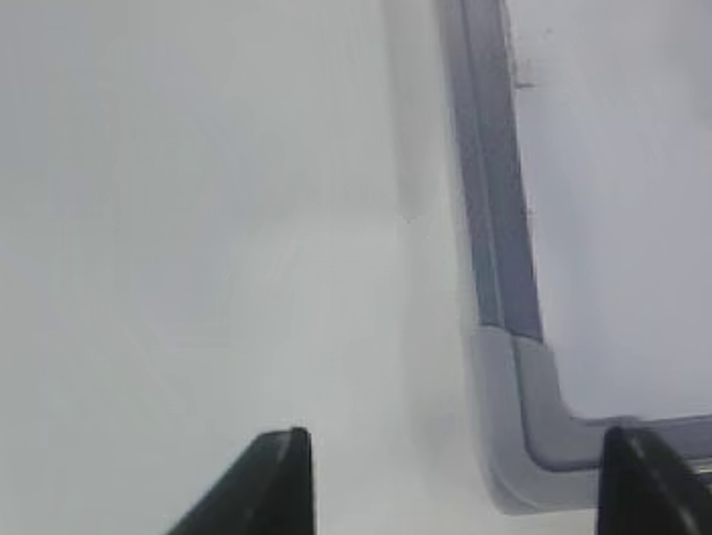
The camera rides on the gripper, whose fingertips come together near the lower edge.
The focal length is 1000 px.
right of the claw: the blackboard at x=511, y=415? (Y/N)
Y

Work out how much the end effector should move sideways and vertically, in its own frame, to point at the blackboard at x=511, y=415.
Right by 2 centimeters and down by 6 centimeters

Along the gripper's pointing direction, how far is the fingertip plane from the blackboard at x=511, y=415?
Around 13 centimeters

